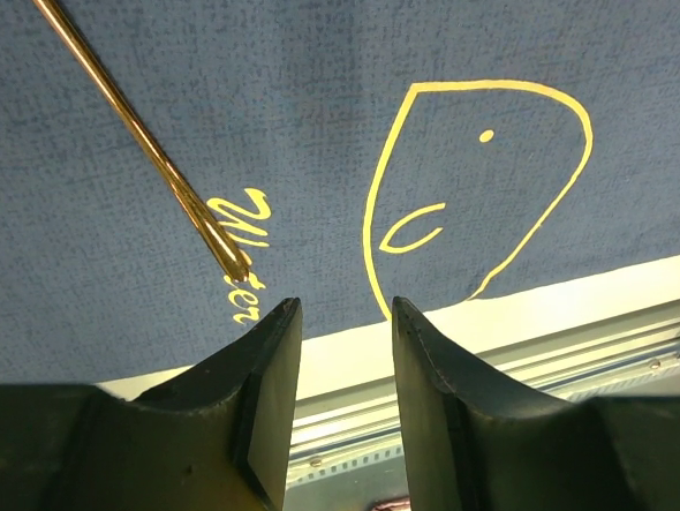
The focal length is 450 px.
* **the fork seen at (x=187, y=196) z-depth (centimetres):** 18
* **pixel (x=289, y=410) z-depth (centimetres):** 12
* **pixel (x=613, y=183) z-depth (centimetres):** 24
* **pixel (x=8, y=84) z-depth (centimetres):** 13
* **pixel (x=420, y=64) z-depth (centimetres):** 16
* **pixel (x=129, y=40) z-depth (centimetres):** 13
